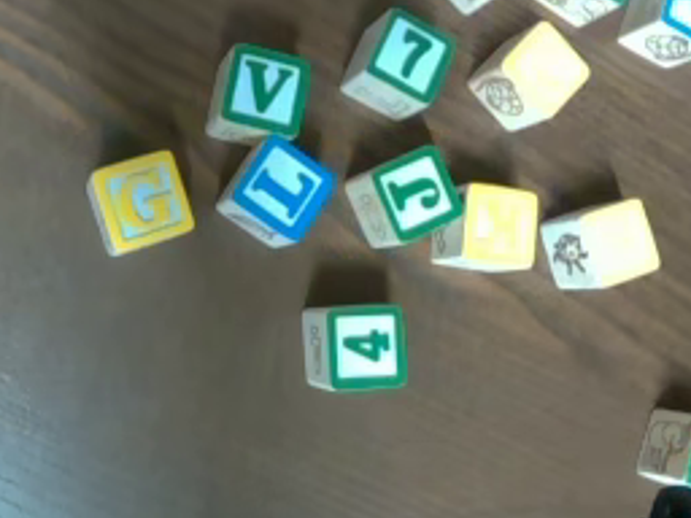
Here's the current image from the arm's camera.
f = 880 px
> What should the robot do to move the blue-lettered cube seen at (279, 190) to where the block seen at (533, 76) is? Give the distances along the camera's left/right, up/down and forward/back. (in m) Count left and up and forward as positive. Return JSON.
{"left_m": -0.102, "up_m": 0.046, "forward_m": 0.027}
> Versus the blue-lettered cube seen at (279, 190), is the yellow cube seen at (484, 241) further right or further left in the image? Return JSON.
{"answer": "right"}
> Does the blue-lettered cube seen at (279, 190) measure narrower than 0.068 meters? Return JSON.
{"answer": true}
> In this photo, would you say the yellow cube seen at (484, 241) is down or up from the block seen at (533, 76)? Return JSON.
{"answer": "down"}
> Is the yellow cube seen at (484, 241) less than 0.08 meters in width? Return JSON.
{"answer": true}
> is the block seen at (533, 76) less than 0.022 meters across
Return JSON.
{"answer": false}
